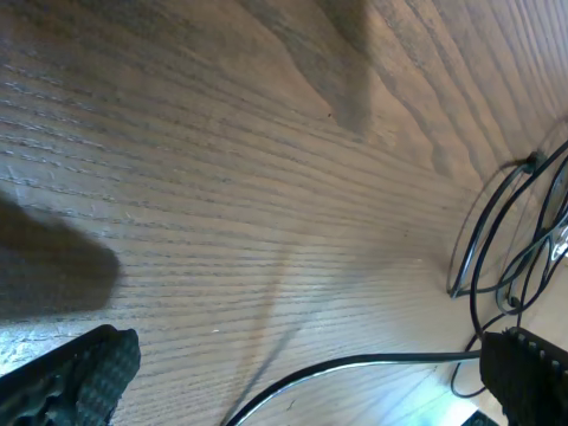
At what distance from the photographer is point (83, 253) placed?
9.6 centimetres

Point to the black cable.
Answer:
(368, 359)

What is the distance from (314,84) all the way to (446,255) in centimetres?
19.4

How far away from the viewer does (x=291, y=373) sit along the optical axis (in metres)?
0.191

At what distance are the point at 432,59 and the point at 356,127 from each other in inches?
1.89

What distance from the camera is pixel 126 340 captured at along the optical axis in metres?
0.105

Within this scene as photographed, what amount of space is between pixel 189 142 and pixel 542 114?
11.11 inches

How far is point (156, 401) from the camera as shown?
5.36 inches

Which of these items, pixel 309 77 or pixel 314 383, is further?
pixel 314 383

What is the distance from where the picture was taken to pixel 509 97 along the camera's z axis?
0.221m

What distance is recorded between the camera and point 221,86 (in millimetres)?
100

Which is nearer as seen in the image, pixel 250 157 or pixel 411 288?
pixel 250 157

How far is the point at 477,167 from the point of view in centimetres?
23.4

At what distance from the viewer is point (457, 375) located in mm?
487

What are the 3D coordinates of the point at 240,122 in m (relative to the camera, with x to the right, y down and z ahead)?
(-0.012, -0.025, 0.109)

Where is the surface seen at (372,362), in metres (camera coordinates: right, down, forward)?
(0.058, 0.098, 0.248)
